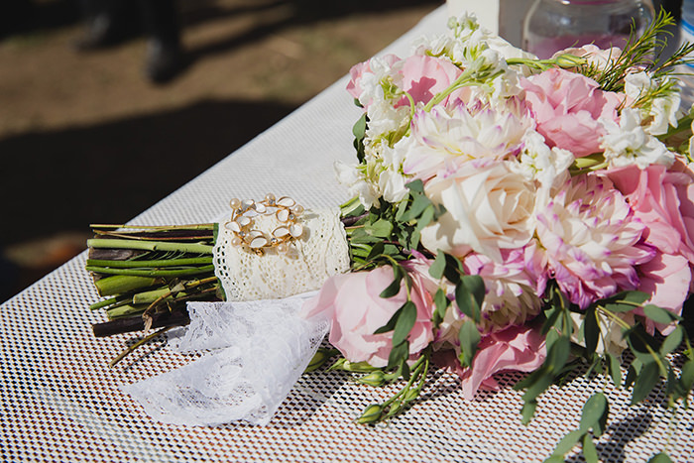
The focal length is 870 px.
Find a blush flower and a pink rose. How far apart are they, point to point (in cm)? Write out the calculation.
Blush flower: at (592, 240), depth ~ 46.8 cm
Pink rose: at (370, 314), depth ~ 50.1 cm
Gap across the image ~ 12.6 cm
Depth gap = 50.1 - 46.8 = 3.3 cm
Total distance = sqrt(gap across the image**2 + depth gap**2) = sqrt(12.6**2 + 3.3**2) = 13.0 cm
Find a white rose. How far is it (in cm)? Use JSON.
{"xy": [481, 210], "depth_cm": 46.6}
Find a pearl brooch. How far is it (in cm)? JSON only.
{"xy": [260, 236], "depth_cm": 55.9}
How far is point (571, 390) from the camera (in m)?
0.531
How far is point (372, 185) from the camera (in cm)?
53.9
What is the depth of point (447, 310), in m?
0.497
